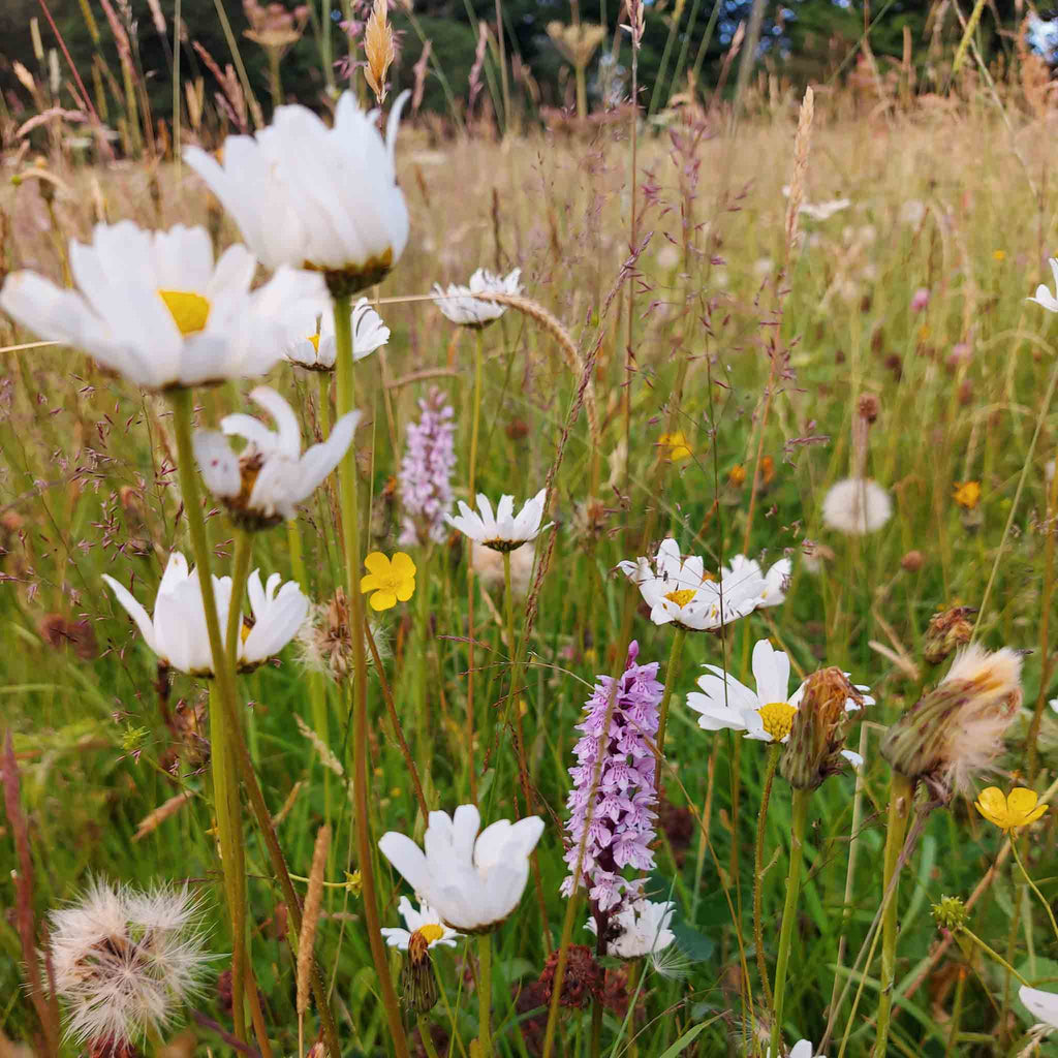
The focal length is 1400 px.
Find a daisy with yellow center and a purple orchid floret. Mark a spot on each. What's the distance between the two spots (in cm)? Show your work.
Daisy with yellow center: at (758, 703), depth: about 39.0 cm
Purple orchid floret: at (615, 785), depth: about 36.8 cm
Offset in the image plane: about 4.6 cm
Depth offset = 39.0 - 36.8 = 2.2 cm
Straight-line distance = sqrt(offset in the image plane^2 + depth offset^2) = sqrt(4.6^2 + 2.2^2) = 5.1 cm
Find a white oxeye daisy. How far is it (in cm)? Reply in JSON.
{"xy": [315, 191], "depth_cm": 26.6}
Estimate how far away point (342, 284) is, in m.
0.279
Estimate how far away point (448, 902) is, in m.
0.293
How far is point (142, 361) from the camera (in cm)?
24.8
